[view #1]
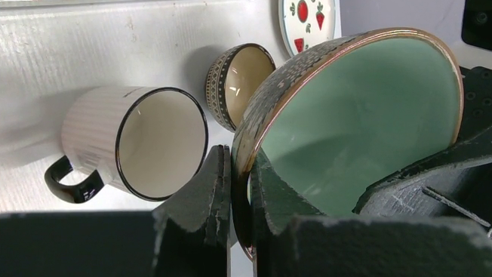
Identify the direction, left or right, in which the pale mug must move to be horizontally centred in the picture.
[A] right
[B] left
A
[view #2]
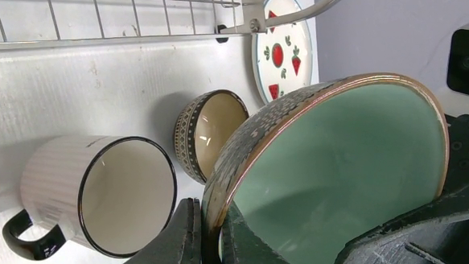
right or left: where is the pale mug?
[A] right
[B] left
B
